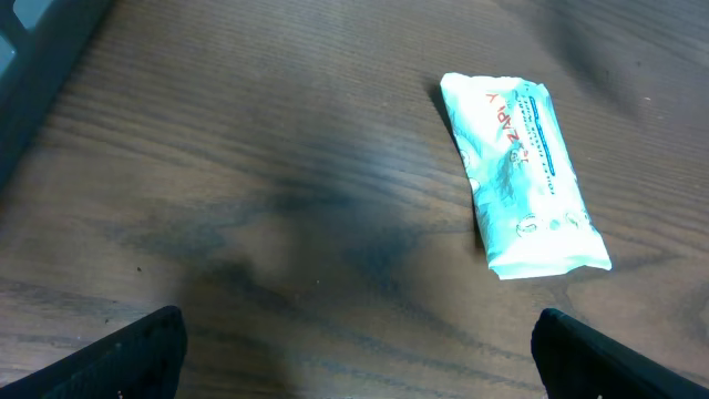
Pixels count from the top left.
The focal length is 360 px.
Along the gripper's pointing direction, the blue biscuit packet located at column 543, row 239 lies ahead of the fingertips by 0.083 meters.
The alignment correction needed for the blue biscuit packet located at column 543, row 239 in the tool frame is 0.095 meters right and 0.025 meters down.
